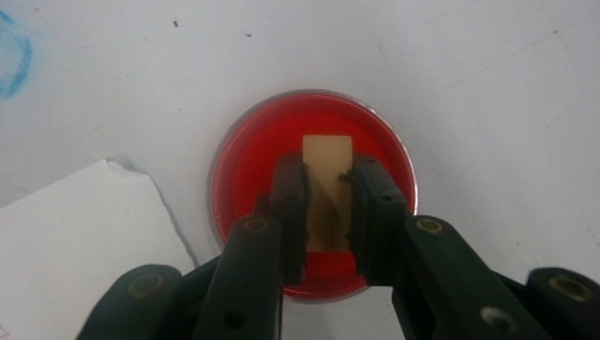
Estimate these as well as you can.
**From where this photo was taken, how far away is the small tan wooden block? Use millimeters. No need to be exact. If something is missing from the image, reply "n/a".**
93

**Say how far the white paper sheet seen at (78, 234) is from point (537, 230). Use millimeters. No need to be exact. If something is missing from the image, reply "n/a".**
192

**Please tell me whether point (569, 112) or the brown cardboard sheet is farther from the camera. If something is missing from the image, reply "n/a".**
n/a

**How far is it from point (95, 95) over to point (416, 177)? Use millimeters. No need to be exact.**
139

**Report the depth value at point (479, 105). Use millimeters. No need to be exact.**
139

